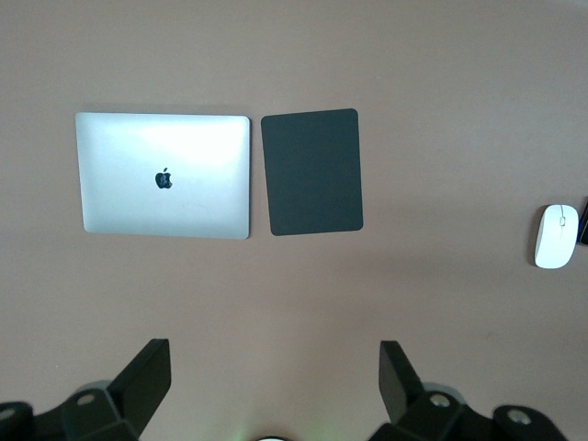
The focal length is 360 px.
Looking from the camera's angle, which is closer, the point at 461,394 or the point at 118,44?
the point at 118,44

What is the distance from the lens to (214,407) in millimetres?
710

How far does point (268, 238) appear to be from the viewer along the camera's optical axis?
2.107ft

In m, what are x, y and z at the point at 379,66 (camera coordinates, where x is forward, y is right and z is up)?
(0.582, 0.136, 0.259)

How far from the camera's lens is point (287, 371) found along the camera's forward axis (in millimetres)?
689

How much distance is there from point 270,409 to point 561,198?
0.662 m

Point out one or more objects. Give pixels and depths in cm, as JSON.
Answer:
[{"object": "mouse", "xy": [557, 235], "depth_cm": 59.5}]

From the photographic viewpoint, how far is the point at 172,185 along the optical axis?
626 millimetres

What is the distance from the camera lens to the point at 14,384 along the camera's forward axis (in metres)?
0.719

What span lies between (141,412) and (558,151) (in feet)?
2.322

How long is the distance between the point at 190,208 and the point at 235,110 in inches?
7.36

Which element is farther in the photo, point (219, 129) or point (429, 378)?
point (429, 378)

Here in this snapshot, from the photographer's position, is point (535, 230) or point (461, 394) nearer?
point (535, 230)

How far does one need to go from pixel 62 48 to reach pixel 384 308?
0.722 m

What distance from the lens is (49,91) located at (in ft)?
2.009

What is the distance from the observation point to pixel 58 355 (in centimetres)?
70.3

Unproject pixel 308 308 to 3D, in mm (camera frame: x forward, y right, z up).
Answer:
(663, 21, -156)

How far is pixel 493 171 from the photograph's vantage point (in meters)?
0.605
